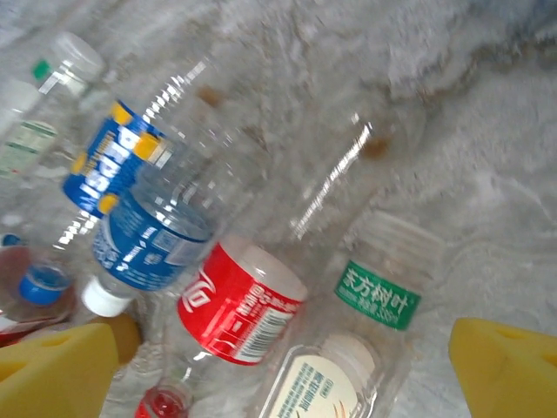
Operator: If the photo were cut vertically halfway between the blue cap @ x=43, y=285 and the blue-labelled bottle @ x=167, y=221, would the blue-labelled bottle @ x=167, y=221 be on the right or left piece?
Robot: Right.
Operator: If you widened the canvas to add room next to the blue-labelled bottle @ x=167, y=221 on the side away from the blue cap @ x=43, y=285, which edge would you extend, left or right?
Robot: Right.
